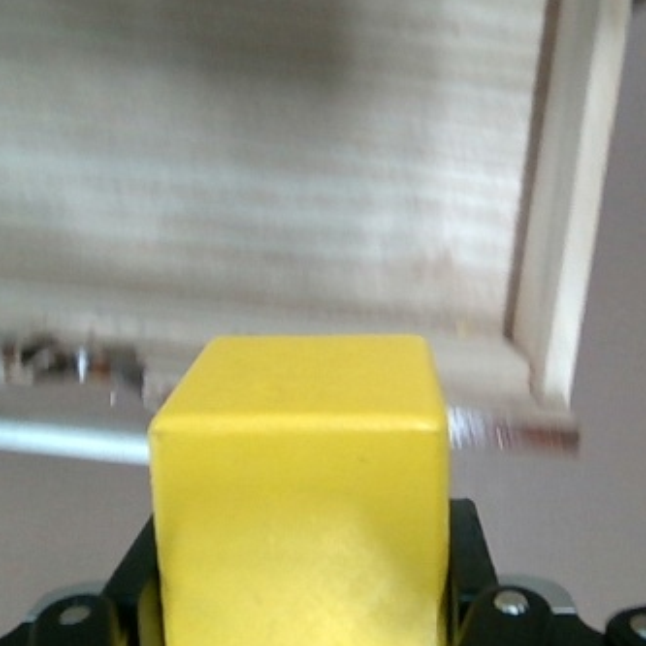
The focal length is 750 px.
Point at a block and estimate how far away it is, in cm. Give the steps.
Location: (301, 449)
Edge pixels: (154, 509), (447, 509)
Span in the image = 447 - 154 = 293 px
Physical span ≈ 5.0 cm
Distance from the camera = focal length * physical span / span in the image = 750 * 5.0 / 293 = 12.8 cm
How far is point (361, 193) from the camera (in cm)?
29.5
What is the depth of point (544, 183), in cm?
28.4
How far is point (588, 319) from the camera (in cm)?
41.9
